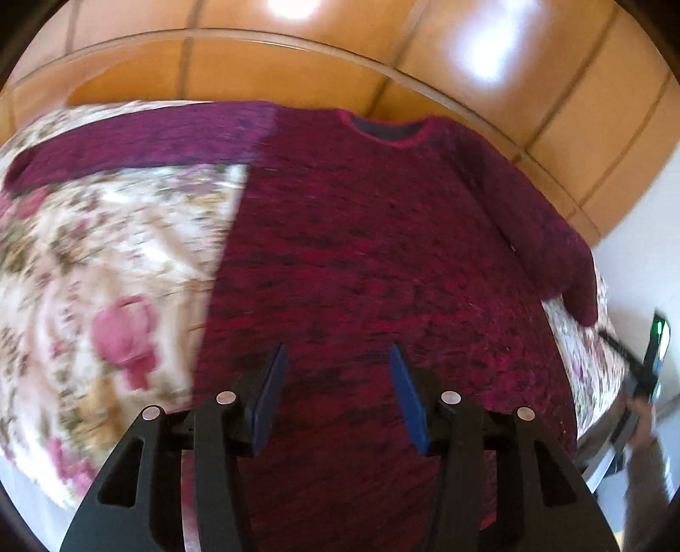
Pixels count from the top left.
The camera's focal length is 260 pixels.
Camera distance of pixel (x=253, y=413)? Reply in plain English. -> I'd say 69 millimeters.
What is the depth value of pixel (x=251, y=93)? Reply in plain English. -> Close to 406 millimeters.
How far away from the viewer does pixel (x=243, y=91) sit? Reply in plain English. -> It's 399 millimeters away.
